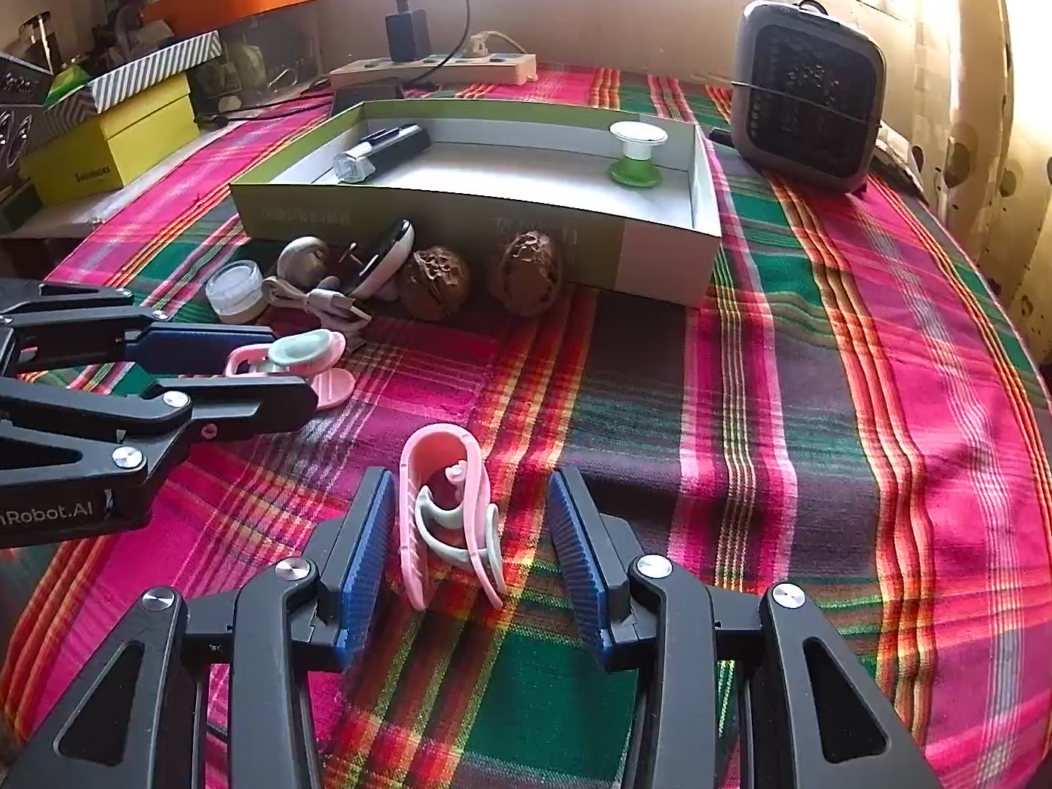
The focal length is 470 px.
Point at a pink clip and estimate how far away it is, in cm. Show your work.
Pixel: (434, 447)
Edge pixels: (400, 522), (497, 512)
Size in pixels = √((497 - 400)² + (522 - 512)²) = 98 px
Actual size ≈ 2.4 cm
Distance from the camera = focal length · actual size / size in pixels = 470 · 2.4 / 98 = 11.5 cm
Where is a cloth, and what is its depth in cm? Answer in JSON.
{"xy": [845, 427], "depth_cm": 12.7}
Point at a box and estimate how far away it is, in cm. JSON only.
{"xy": [506, 168], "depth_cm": 26.9}
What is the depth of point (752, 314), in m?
0.166
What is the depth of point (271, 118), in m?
0.433
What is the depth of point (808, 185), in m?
0.257
